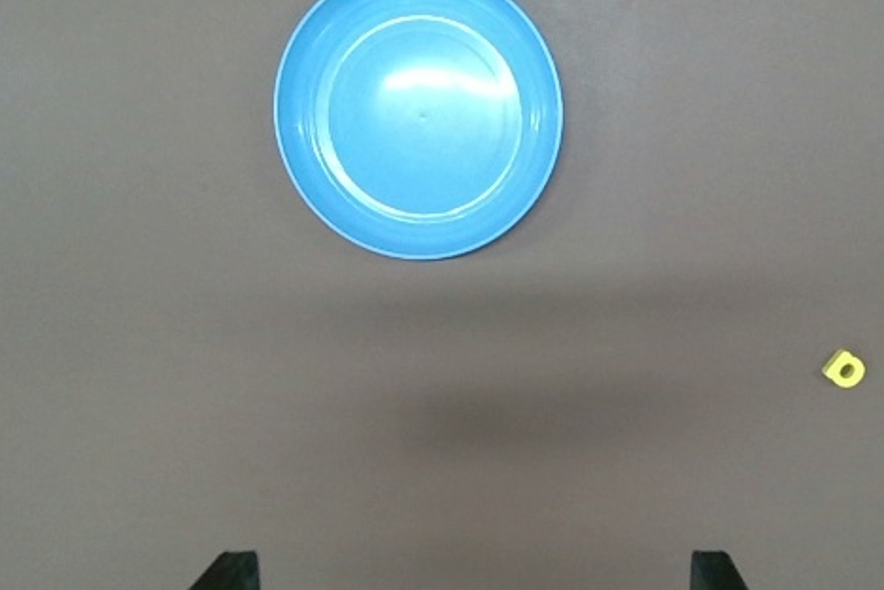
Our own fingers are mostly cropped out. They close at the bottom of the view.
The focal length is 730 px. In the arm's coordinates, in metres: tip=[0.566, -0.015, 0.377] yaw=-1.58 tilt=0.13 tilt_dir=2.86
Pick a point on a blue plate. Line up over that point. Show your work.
Blue plate: pixel (418, 106)
Where the gripper would land: (528, 261)
Error right in the image ≈ -0.076 m
Error up in the image ≈ 0.112 m
Image right, in the arm's axes = (cos(yaw), sin(yaw)) = (cos(-1.58), sin(-1.58)) = (-0.009, -1.000)
Image up, in the arm's axes = (-sin(yaw), cos(yaw)) = (1.000, -0.009)
Move = error right · image right + error up · image up = -0.076 · (-0.009, -1.000) + 0.112 · (1.000, -0.009) = (0.113, 0.075) m
Target = tip + move = (0.566, -0.015) + (0.113, 0.075) = (0.679, 0.060) m
Length of the move = √(0.113² + 0.075²) = 0.136 m
Lined up before moving (within 0.02 m)? 0.136 ≥ 0.02, so no
